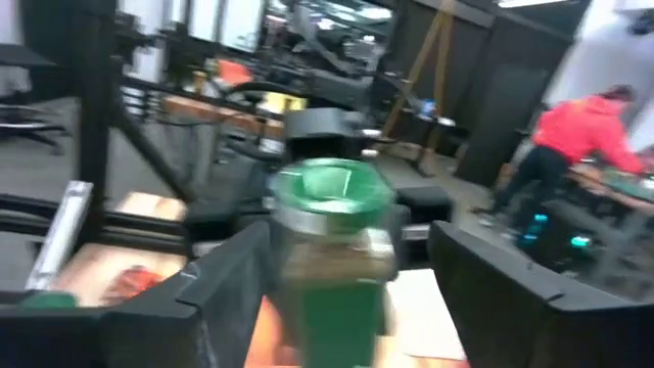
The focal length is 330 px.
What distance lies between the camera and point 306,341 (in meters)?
0.15

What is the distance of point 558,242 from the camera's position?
2.92 metres

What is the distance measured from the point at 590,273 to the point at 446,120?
102.63 inches

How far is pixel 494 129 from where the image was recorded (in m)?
4.59

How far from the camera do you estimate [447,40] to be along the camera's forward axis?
4507mm

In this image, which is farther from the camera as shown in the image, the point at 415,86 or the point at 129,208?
the point at 415,86

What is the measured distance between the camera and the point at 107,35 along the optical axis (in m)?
0.43

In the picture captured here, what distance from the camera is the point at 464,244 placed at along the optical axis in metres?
0.09

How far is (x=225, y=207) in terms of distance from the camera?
223 mm

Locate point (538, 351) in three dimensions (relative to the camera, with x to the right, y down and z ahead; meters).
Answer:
(0.040, 0.032, 0.063)

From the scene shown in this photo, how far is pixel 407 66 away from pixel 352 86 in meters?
4.73

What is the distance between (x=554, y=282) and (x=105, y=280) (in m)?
0.56

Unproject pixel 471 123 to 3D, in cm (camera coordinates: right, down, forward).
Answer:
(213.1, -84.6, 484.8)

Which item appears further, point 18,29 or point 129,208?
point 18,29

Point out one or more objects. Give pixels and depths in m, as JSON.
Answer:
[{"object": "green lid", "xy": [329, 186], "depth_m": 0.133}]

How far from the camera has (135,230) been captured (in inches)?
22.46

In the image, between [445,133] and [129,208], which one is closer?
[129,208]

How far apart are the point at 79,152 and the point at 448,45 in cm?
488.4
